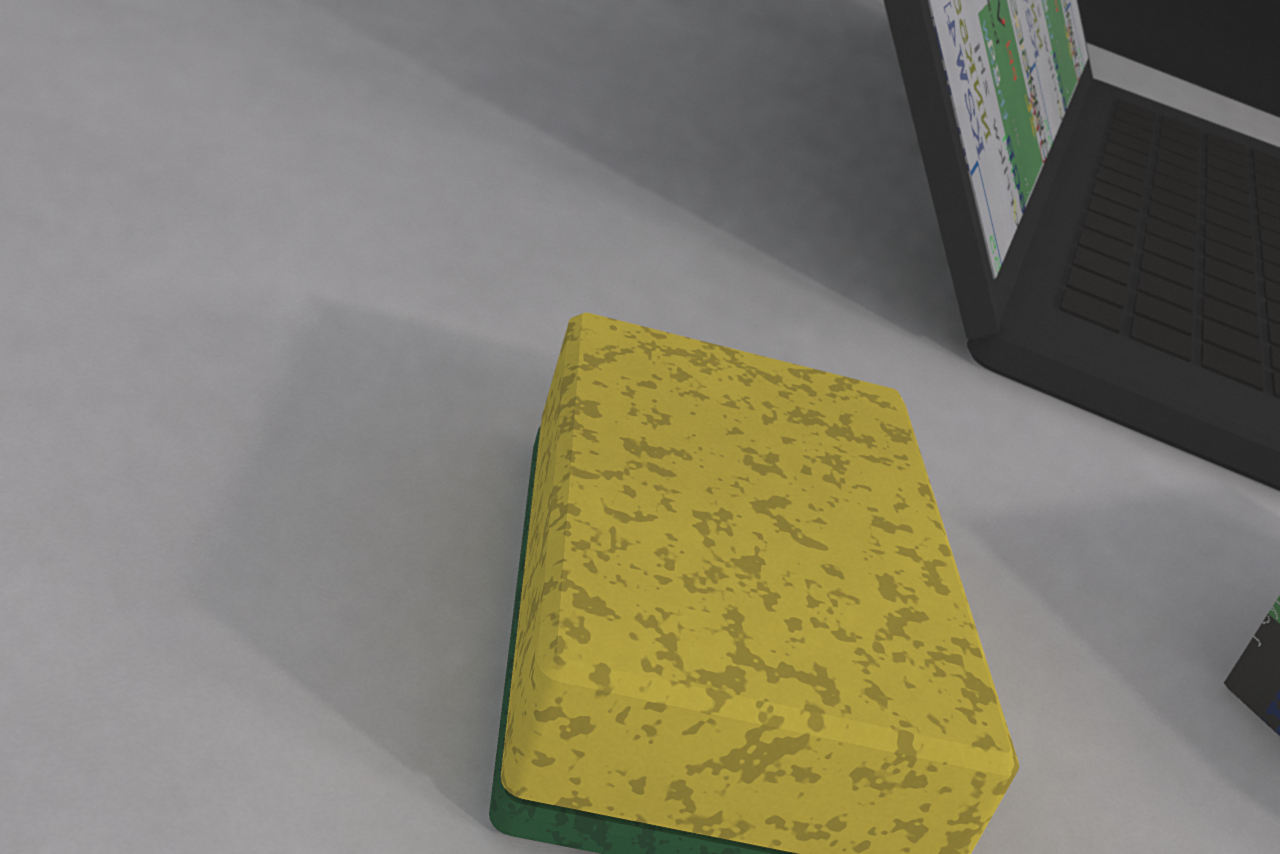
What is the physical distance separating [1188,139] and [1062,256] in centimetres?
19.7

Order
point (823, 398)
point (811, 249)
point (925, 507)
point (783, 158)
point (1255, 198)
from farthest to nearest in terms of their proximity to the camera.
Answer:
point (1255, 198) > point (783, 158) > point (811, 249) > point (823, 398) > point (925, 507)

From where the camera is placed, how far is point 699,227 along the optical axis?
1.263ft

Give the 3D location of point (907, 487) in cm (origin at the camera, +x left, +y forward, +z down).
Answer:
(-4.4, 23.3, 1.0)

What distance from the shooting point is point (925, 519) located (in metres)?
0.226

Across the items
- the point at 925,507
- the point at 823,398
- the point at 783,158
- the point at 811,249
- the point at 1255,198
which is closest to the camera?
the point at 925,507

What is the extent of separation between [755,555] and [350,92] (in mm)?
244

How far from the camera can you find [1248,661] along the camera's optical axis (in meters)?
0.260

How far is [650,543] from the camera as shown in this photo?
0.200 metres

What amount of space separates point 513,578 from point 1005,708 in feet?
0.281

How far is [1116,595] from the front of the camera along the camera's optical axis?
11.13 inches

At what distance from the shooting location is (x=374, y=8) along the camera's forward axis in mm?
467

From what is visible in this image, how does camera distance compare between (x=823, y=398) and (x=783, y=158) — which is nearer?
(x=823, y=398)

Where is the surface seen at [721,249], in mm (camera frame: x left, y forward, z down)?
(-21, 376, -47)

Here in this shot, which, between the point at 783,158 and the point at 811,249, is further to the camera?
the point at 783,158

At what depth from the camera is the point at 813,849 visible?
0.618ft

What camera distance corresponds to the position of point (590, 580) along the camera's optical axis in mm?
189

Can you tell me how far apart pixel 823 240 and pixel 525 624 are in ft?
0.743

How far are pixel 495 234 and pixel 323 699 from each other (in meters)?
0.168

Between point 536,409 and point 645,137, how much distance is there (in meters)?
0.175

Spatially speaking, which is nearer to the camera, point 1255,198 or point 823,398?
point 823,398

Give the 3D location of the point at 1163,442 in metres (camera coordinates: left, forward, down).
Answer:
(-0.128, 0.349, 0.004)

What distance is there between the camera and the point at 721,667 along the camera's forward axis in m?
0.181
